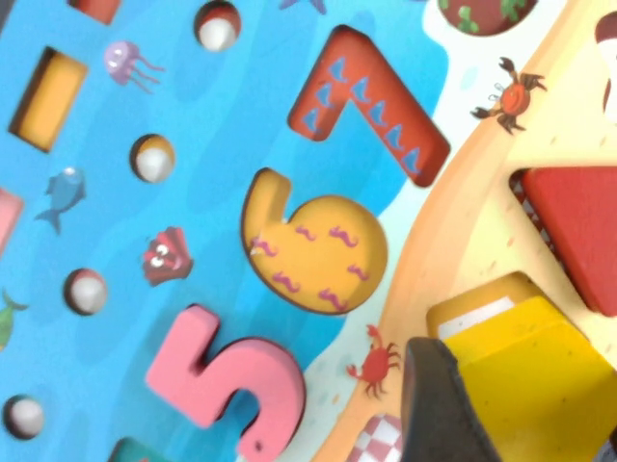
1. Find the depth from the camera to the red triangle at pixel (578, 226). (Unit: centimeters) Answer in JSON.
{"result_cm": 11.4}
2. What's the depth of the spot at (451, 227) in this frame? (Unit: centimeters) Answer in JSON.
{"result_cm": 12.3}
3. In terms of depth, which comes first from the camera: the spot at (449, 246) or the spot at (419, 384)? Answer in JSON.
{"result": "spot at (419, 384)"}
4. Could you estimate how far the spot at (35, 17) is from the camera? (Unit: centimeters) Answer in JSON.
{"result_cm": 13.6}
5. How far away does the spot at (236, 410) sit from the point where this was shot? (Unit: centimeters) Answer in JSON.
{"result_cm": 12.9}
